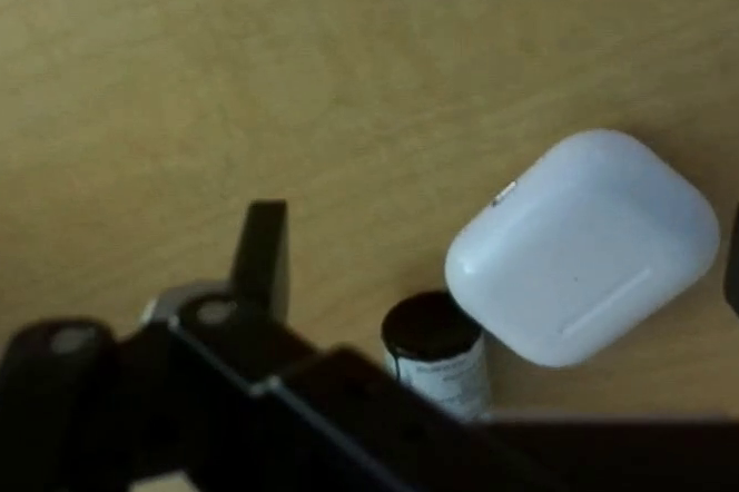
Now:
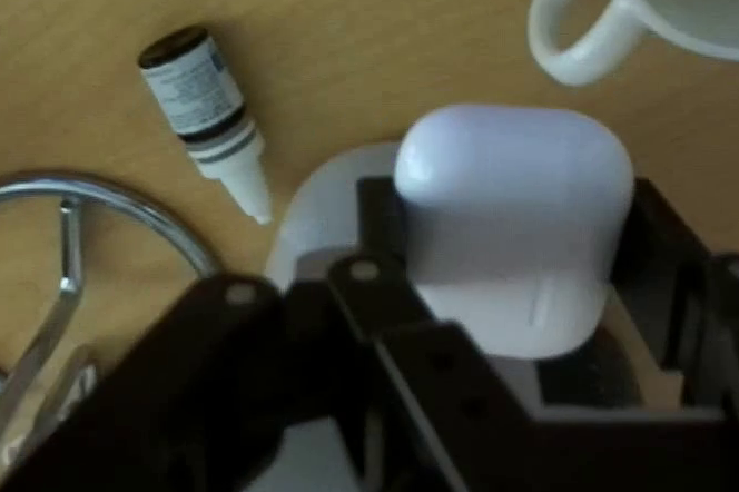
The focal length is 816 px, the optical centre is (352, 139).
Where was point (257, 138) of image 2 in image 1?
hidden
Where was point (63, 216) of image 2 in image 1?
hidden
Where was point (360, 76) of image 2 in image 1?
[610, 375]
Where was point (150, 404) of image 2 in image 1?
on the gripper
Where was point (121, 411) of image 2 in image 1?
on the gripper
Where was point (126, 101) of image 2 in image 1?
hidden
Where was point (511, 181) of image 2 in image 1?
out of view
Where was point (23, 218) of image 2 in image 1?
hidden
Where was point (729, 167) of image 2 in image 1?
out of view
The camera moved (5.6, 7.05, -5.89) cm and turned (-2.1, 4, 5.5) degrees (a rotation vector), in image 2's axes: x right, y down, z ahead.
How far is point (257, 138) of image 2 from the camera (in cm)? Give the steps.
In image 1: hidden, so can't triangulate
Depth ≈ 27.0 cm
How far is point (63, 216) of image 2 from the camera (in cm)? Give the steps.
In image 1: hidden, so can't triangulate
Depth ≈ 31.0 cm
